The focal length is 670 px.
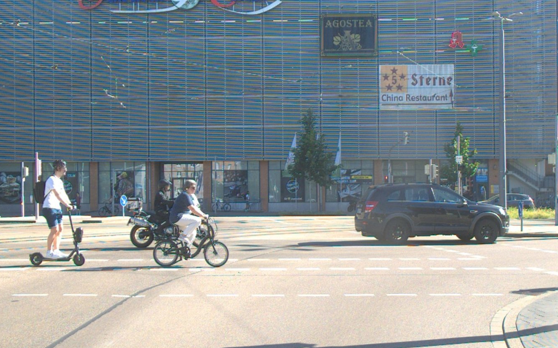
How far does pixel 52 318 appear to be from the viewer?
8082 millimetres

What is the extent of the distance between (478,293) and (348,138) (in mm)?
52282

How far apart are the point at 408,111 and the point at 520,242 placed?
4358 centimetres

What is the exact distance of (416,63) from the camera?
204 feet

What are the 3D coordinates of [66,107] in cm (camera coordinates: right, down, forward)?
(-1988, -596, 6378)

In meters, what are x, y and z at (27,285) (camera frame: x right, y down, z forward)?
(-3.96, 1.68, 10.68)

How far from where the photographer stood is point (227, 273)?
12.3m

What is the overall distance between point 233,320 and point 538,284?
5.95 m

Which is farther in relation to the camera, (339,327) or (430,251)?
(430,251)

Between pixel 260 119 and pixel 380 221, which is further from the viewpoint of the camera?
pixel 260 119

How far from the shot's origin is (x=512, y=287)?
1099 cm

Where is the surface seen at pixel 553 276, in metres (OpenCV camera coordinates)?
(5.14, 1.82, 12.36)

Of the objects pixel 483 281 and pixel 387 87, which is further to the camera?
pixel 387 87

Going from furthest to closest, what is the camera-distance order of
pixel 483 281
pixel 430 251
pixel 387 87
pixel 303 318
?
pixel 387 87 → pixel 430 251 → pixel 483 281 → pixel 303 318

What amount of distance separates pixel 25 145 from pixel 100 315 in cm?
5980

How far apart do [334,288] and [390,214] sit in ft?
28.9

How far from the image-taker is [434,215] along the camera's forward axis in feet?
63.2

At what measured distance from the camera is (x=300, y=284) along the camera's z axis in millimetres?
11100

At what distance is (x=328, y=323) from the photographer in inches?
313

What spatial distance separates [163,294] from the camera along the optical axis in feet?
32.5

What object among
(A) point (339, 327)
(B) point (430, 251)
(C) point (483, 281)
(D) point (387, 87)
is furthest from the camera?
(D) point (387, 87)

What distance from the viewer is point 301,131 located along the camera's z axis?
62.7m

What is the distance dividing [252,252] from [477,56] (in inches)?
2013
